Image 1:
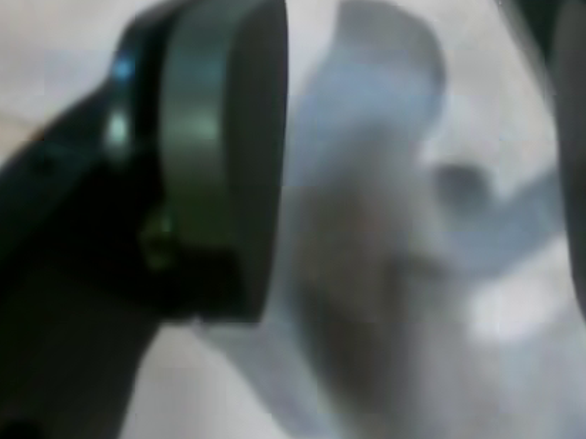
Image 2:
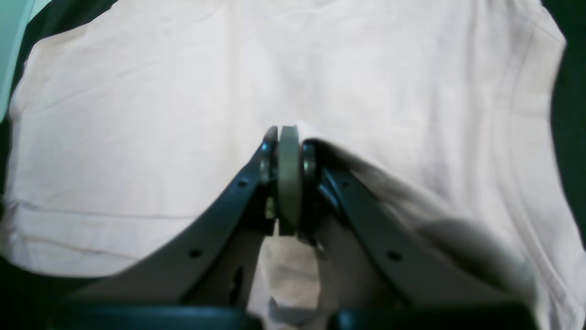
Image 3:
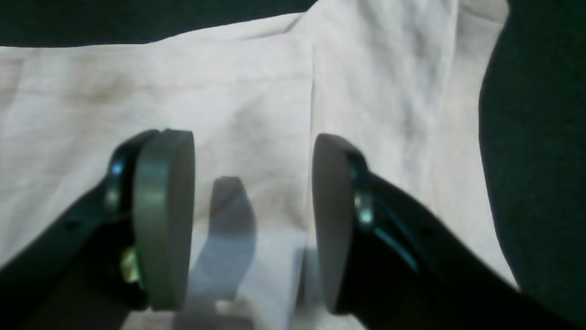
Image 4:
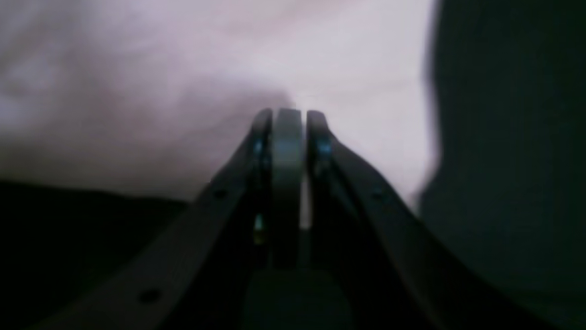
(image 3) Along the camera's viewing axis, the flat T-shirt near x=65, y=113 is 6.6 inches out.
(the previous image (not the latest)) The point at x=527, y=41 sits 7.1 inches from the camera.
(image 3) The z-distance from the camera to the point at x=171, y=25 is 7.1 inches.
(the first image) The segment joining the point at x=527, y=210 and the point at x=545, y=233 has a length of 0.2 inches.
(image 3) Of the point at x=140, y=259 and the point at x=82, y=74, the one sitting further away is the point at x=82, y=74.
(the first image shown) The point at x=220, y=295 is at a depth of 3.7 inches.
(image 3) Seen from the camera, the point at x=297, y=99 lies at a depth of 6.7 inches.
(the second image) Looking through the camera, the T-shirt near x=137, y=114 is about 11.2 inches away.
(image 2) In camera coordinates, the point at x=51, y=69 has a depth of 14.8 inches.
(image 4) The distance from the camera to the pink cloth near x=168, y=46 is 5.8 inches.
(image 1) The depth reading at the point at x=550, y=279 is 5.8 inches.
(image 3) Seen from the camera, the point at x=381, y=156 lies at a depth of 6.8 inches.
